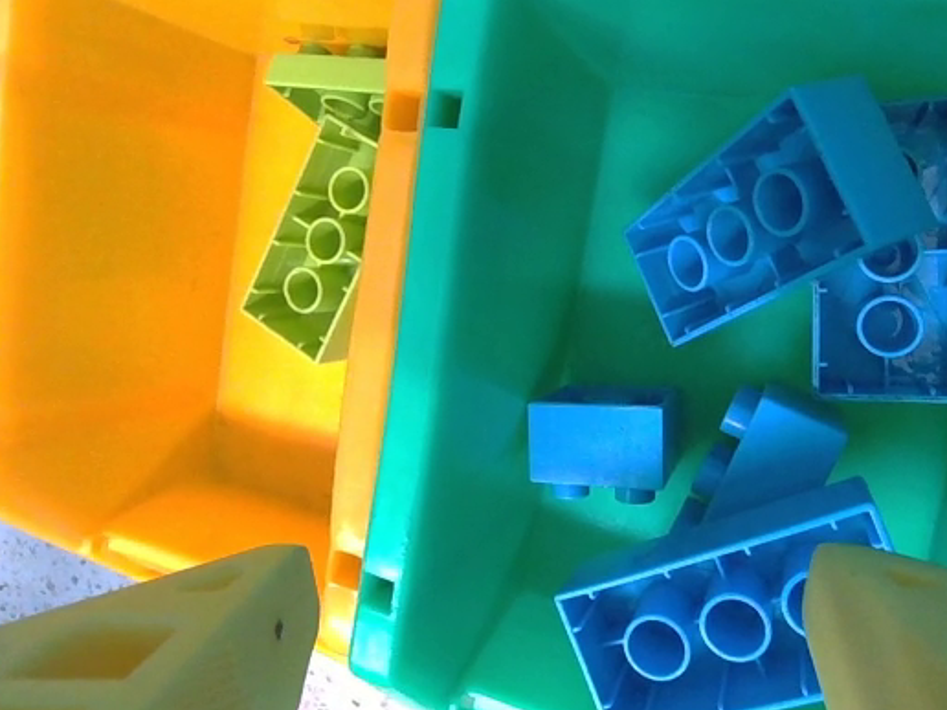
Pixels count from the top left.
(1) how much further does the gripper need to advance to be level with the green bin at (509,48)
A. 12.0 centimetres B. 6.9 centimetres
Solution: B. 6.9 centimetres
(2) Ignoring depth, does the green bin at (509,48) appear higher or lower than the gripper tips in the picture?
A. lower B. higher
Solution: B. higher
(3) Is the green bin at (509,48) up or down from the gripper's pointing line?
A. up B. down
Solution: A. up
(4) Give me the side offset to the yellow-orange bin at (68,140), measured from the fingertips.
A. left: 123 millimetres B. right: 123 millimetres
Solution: A. left: 123 millimetres
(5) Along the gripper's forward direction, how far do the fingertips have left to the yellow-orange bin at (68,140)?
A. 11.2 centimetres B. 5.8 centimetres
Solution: A. 11.2 centimetres
